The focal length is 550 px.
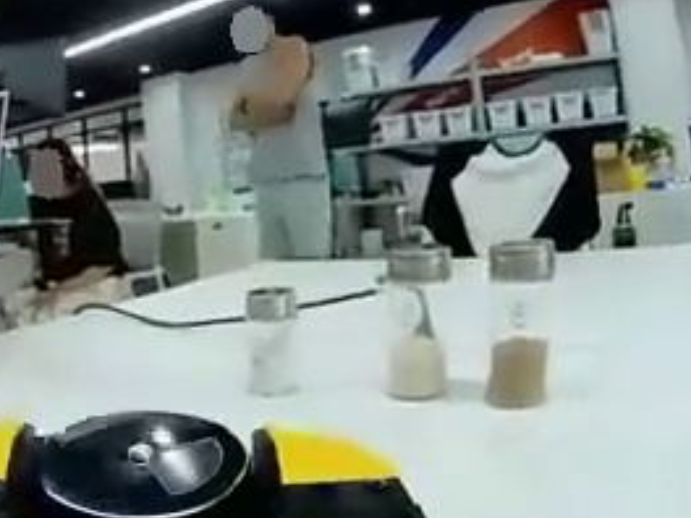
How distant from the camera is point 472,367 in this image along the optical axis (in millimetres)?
525

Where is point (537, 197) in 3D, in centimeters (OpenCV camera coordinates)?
(45.2, -12.1, 121.6)

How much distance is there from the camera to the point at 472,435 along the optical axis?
0.39 meters

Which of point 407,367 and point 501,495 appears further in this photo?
point 407,367

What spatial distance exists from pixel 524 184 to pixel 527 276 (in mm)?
911

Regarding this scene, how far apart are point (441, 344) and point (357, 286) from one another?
0.53 meters

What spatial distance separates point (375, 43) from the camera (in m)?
5.75

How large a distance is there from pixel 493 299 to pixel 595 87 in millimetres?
4989

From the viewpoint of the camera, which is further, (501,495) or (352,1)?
(352,1)

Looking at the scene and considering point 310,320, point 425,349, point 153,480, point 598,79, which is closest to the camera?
point 153,480

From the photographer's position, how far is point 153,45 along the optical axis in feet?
17.79

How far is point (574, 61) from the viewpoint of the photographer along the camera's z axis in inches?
183.78

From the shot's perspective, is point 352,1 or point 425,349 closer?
point 425,349

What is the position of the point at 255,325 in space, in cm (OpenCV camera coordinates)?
(-7.8, 5.9, 48.0)

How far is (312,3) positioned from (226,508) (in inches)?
232.28

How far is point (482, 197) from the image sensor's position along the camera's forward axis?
4.337 feet

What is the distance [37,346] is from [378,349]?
1.355 ft

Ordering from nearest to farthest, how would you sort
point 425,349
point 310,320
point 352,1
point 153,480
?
point 153,480 < point 425,349 < point 310,320 < point 352,1

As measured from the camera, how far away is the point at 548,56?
4.83m

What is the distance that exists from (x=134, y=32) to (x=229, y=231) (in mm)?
2506

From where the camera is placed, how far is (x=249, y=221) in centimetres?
374.8

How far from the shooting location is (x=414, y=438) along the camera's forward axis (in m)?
0.39

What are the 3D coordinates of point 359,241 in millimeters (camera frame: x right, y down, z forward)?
(144, -164, 5487)
